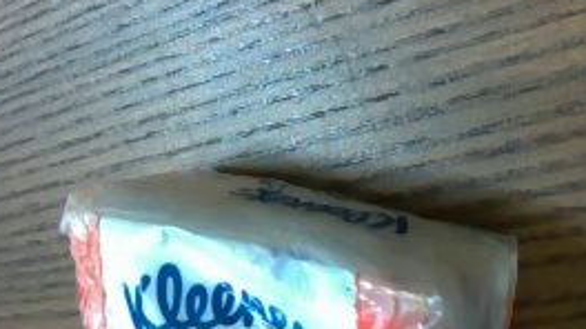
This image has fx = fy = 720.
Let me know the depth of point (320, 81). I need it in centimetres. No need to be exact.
10 centimetres
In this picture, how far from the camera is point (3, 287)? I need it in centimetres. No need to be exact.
15 centimetres
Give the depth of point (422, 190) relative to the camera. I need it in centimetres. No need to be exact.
9 centimetres
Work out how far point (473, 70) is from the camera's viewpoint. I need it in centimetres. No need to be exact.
9 centimetres
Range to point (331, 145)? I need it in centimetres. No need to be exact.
10 centimetres
